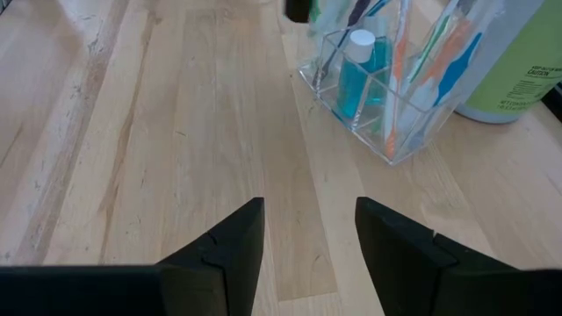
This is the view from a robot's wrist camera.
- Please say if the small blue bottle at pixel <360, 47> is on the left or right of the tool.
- In the photo, the small blue bottle at pixel <360, 47> is found to the right of the gripper.
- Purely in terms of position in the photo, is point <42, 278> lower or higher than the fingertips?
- In the photo, point <42, 278> appears lower than the fingertips.
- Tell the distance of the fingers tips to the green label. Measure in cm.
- The green label is located 28.4 centimetres from the end effector's fingertips.
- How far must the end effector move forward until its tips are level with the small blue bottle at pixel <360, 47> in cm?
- For the fingertips to be even with the small blue bottle at pixel <360, 47>, the arm must advance 17.7 centimetres.
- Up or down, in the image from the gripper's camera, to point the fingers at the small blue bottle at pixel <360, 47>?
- Pointing the TCP at the small blue bottle at pixel <360, 47> means moving it in the image up.
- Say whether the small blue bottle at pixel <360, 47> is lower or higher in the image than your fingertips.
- In the image, the small blue bottle at pixel <360, 47> appears higher than the fingertips.
